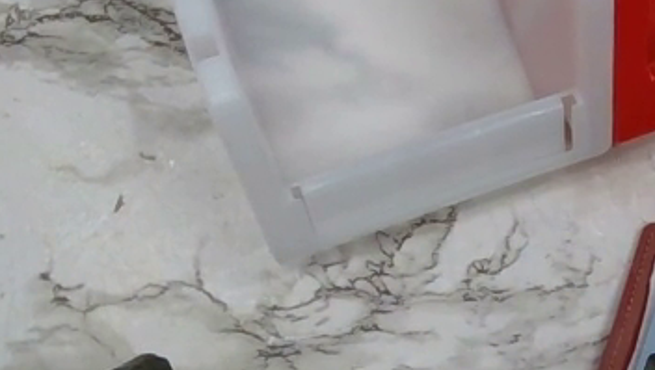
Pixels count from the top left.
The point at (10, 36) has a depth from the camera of 31.5 cm.
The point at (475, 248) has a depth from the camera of 29.4 cm.
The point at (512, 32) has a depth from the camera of 30.0 cm.
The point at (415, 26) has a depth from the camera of 30.7 cm.
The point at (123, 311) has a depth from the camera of 29.5 cm.
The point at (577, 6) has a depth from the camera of 23.6 cm.
